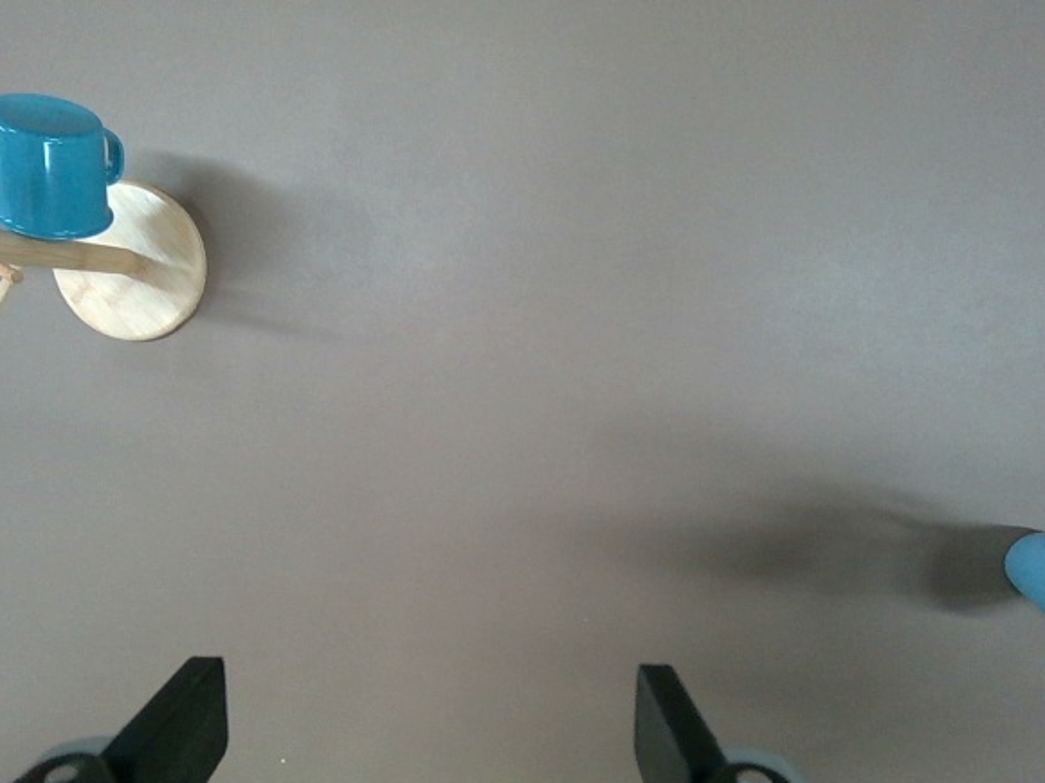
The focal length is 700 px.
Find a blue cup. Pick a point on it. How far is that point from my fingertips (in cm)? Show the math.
Where the fingertips would meet: at (432, 703), depth: about 16.4 cm
Blue cup: at (56, 161), depth: about 43.0 cm
Ahead = object depth - fingertip depth = 43.0 - 16.4 = 26.6 cm
Right of the fingertips: about -25.0 cm
Down from the fingertips: about -23.6 cm
Straight-line distance = sqrt(ahead^2 + right^2 + down^2) = sqrt(26.6^2 + (-25.0)^2 + (-23.6)^2) = 43.5 cm
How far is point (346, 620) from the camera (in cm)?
64.4
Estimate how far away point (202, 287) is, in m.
0.589
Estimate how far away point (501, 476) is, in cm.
61.0
